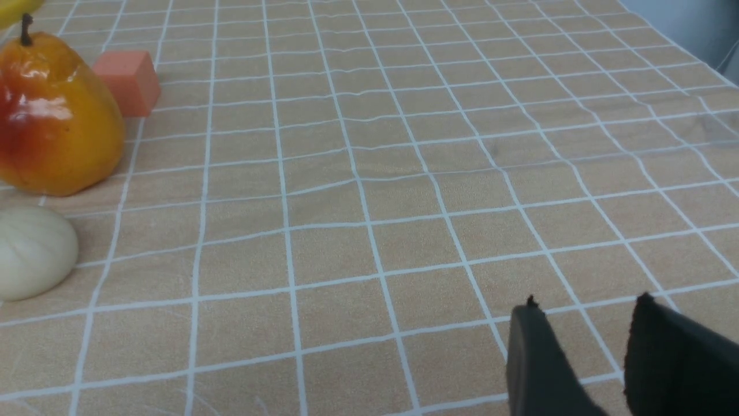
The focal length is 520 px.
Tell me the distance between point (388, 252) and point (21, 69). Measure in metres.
~0.222 m
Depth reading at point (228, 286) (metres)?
~0.269 m
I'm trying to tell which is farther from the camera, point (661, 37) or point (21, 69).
point (661, 37)
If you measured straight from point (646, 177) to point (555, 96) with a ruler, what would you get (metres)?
~0.114 m
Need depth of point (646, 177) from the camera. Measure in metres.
~0.341 m
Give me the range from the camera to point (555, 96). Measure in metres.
~0.423 m
